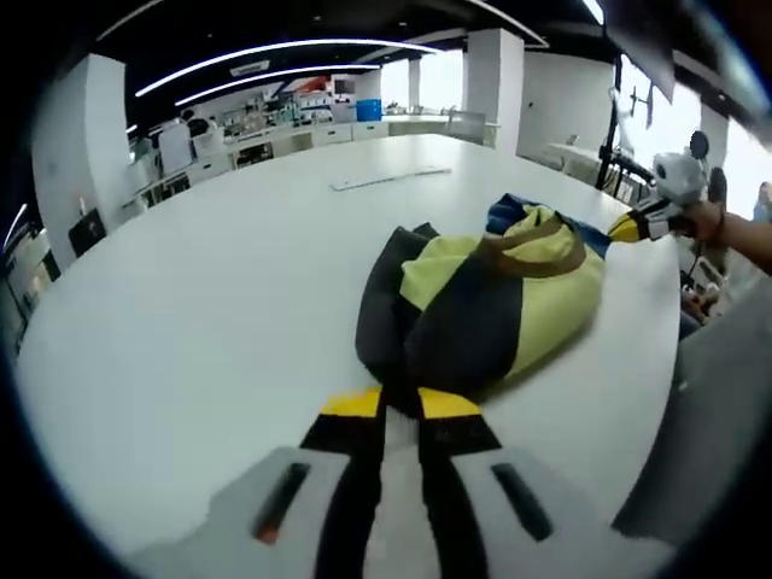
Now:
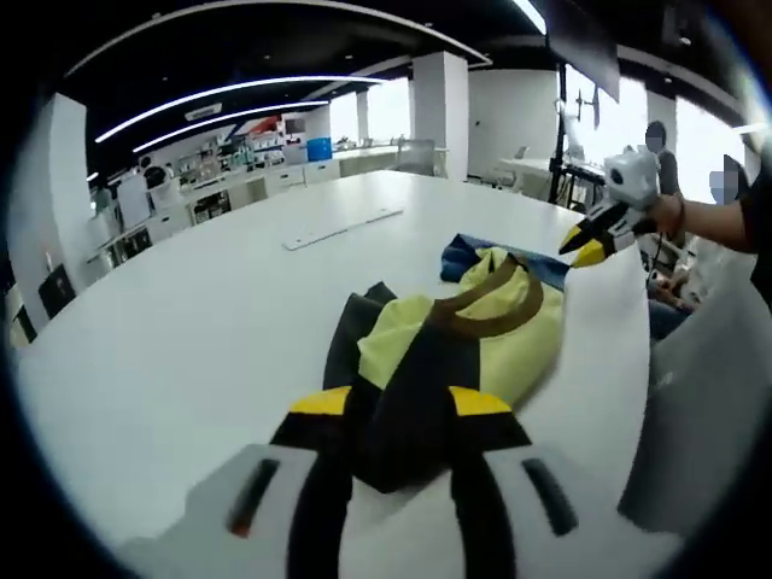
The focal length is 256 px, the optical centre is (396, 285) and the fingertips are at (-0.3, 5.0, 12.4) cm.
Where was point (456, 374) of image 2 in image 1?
[497, 308]
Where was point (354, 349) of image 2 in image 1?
[396, 273]
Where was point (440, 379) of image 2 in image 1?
[482, 311]
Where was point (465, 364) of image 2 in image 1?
[506, 300]
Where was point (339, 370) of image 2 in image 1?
[379, 296]
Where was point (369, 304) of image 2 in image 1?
[415, 237]
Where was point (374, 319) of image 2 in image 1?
[419, 250]
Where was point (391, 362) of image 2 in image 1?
[434, 285]
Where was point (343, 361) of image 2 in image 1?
[383, 289]
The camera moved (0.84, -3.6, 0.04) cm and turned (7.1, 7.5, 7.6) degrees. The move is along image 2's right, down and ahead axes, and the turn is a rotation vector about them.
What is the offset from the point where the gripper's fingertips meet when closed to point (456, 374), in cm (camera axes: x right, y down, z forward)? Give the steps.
Match in image 1: (497, 308)
Lens distortion: too large to triangulate
Estimated depth ≈ 17.6 cm
Right of the camera ≈ 4.4 cm
Down from the camera ≈ 6.5 cm
Offset = (right, down, depth) − fingertips = (4.4, 6.5, 17.6) − (-0.3, 5.0, 12.4) = (4.7, 1.5, 5.2) cm
Is that point where the fingertips would close? no
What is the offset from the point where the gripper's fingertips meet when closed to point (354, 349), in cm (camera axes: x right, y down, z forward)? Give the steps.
Match in image 1: (396, 273)
Lens distortion: small
Without the rotation = (396, 273) rotated by (-7.1, -7.5, -7.6) degrees = (363, 307)
Parallax in y = 307 − 349 = -42 px
Pixels from centre = 307 − 285 = 22 px
Depth = (focal length × move down − pixels from centre × move ahead) / parallax = (256 × (-3.6) − 22 × 0.04) / (-42) = (-921.6 − 0.88) / (-42) = -922.48 / (-42) = 22.0 cm
Right of the camera ≈ -3.8 cm
Down from the camera ≈ 5.6 cm
Offset = (right, down, depth) − fingertips = (-3.8, 5.6, 22.0) − (-0.3, 5.0, 12.4) = (-3.5, 0.6, 9.6) cm
Is that point where the fingertips would close? no
